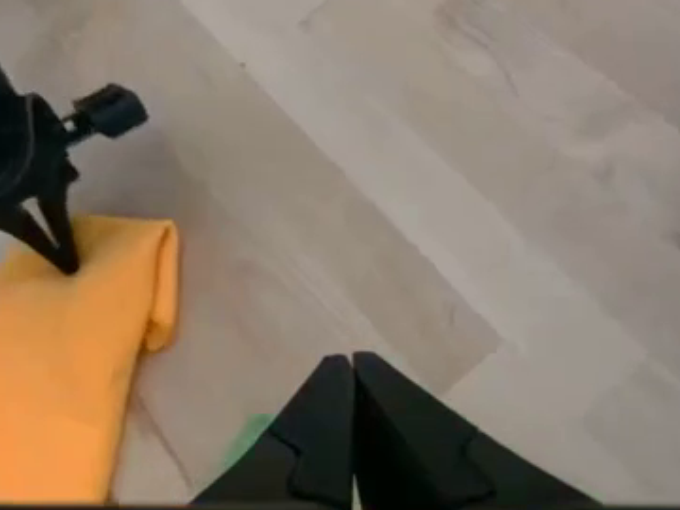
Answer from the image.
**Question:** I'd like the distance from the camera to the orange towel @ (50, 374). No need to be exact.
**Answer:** Depth: 38 cm.

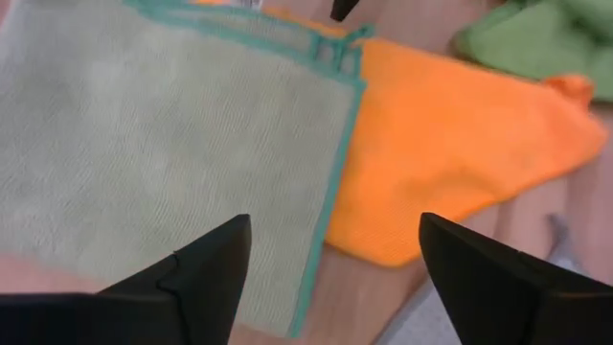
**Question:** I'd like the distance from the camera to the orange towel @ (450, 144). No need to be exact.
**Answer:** Depth: 22 cm.

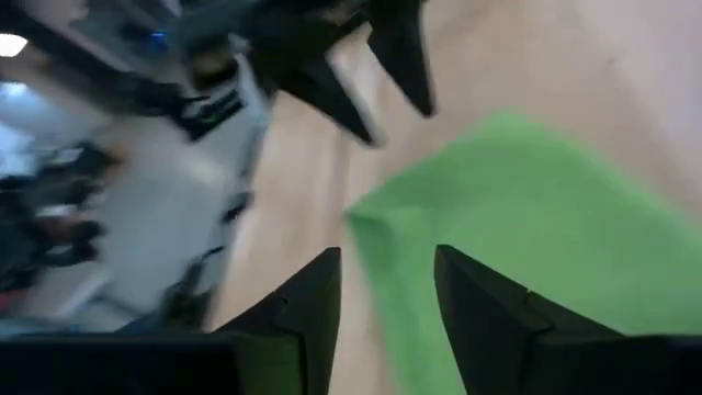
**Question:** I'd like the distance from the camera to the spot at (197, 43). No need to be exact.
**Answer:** Depth: 17 cm.

